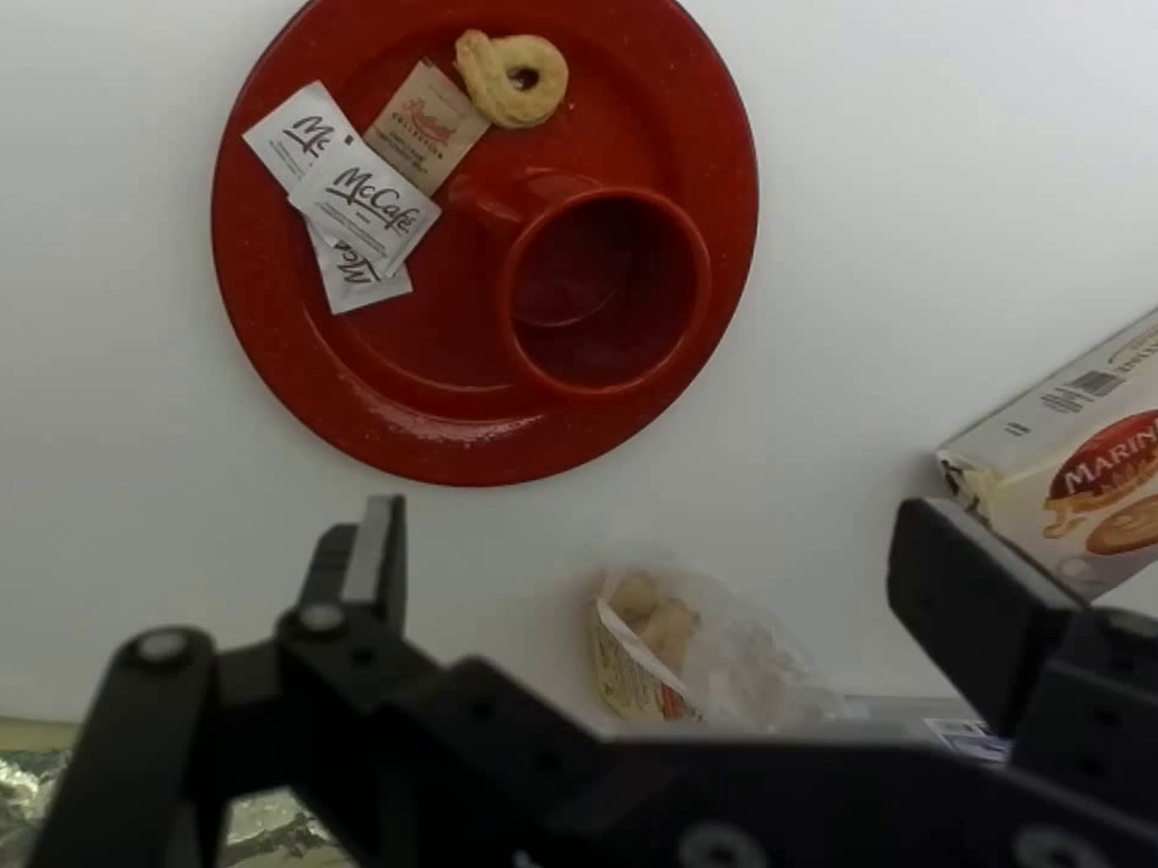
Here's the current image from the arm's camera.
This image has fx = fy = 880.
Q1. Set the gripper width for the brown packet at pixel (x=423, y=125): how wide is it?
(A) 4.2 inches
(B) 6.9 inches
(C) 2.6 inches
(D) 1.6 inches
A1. D

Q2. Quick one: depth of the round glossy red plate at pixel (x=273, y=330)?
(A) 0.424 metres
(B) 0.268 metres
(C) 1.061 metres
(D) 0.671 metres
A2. A

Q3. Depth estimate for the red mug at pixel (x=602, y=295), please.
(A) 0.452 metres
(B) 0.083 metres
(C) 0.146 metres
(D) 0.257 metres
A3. A

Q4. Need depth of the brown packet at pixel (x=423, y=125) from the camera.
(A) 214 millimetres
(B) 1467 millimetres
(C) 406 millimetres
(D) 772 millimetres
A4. C

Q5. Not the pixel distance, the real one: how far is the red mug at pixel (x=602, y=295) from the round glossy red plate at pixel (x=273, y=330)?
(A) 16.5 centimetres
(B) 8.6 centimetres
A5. A

